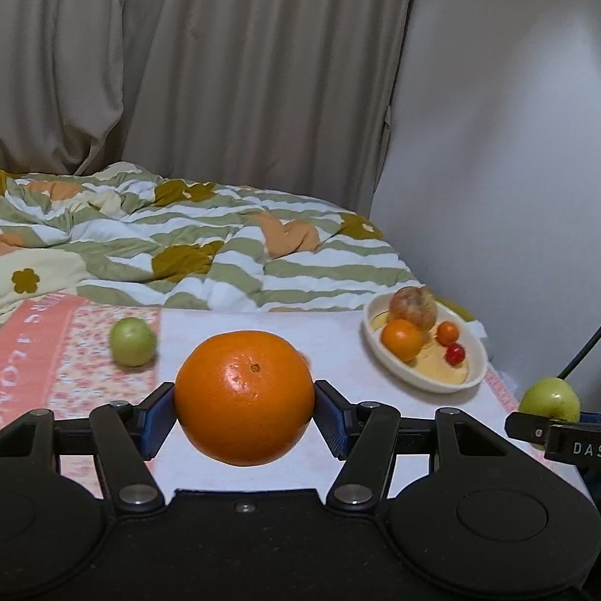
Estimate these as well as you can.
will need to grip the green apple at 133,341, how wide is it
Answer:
4.9 cm
